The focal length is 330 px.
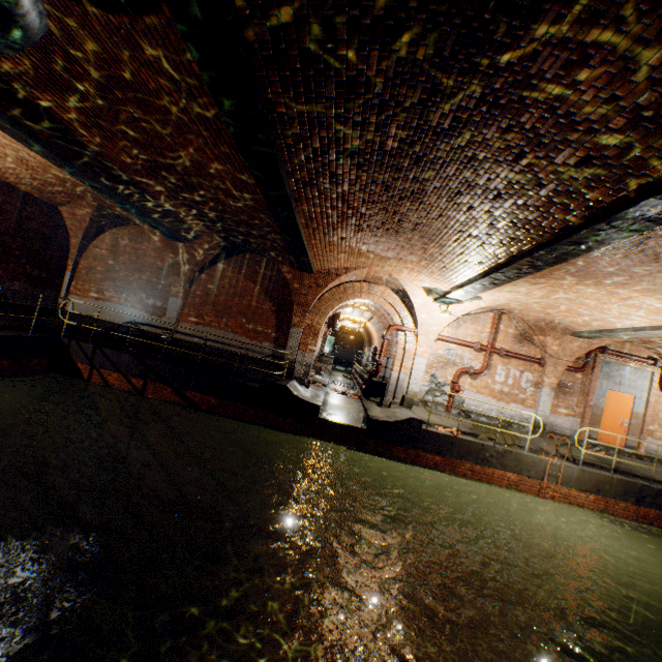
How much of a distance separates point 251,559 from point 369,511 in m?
3.81

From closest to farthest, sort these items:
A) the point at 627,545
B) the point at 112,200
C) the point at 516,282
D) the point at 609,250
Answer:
the point at 609,250
the point at 516,282
the point at 112,200
the point at 627,545

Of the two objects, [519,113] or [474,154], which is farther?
[474,154]

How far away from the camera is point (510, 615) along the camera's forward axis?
9867mm

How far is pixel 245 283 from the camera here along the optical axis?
529 inches

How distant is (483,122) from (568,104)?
2.67 feet

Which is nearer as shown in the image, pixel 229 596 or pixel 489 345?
pixel 229 596

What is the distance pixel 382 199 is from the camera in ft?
20.2

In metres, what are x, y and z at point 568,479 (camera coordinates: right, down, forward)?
(7.56, 4.73, 10.54)

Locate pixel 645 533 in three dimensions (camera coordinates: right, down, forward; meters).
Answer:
(9.95, 6.39, 10.46)

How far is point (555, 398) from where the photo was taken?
12.9 metres

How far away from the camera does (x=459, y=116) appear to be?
378cm

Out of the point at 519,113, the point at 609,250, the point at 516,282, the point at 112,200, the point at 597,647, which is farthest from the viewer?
the point at 597,647

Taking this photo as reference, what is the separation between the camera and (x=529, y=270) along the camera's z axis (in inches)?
261

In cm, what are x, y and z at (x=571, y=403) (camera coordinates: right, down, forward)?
(938, 284, 1291)

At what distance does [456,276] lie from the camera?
8.95 metres

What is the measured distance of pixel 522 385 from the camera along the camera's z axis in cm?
1298

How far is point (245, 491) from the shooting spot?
10805 mm

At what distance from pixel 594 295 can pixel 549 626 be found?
9787mm

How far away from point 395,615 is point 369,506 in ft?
9.04

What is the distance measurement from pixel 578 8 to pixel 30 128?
835 cm

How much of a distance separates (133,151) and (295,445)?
29.3 ft

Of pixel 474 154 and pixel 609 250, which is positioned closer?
pixel 474 154
